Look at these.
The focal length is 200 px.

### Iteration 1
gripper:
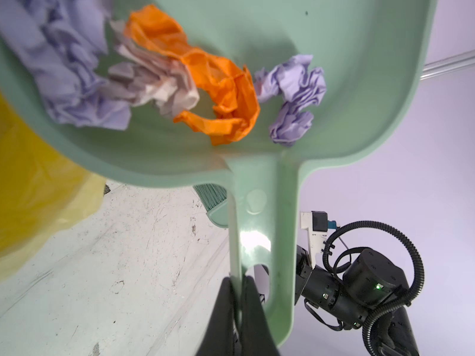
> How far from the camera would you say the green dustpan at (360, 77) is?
9.6cm

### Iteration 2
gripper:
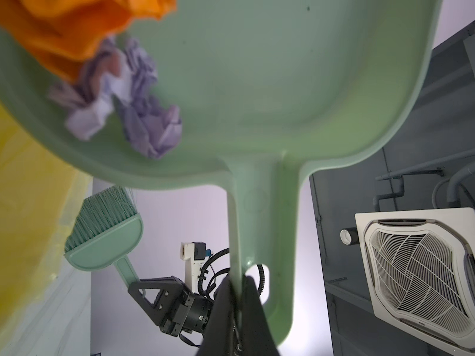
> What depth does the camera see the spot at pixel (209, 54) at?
7.6cm
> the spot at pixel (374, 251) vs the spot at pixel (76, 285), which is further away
The spot at pixel (374, 251)
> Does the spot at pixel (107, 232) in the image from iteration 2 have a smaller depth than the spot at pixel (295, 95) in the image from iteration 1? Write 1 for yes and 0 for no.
0
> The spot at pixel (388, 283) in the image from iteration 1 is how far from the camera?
28.2cm
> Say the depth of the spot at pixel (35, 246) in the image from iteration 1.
8.5cm
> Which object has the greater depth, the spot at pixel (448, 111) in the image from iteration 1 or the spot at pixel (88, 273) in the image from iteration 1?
The spot at pixel (448, 111) in the image from iteration 1
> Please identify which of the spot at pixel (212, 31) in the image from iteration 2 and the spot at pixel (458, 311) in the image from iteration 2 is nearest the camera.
The spot at pixel (212, 31) in the image from iteration 2
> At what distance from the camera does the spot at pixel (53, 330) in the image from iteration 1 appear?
28.4cm
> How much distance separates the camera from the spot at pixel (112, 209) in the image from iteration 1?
36.8cm
